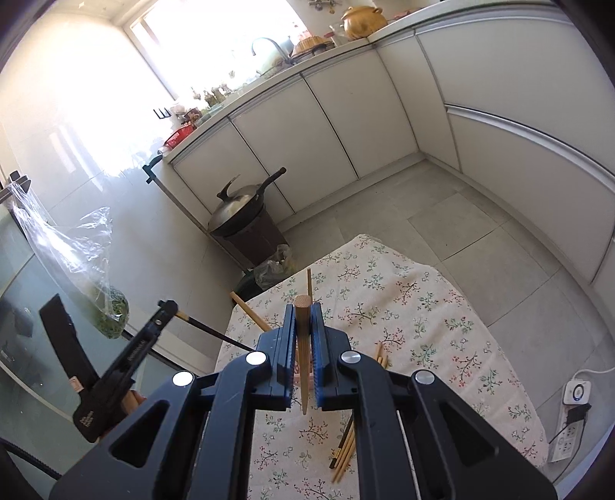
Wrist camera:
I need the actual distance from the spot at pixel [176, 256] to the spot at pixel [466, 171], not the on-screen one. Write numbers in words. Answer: forty-nine inches
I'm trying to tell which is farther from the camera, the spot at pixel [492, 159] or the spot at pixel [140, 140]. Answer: the spot at pixel [140, 140]
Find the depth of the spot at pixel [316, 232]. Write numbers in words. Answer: forty-nine inches
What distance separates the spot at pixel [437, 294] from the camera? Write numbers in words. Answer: fifteen inches
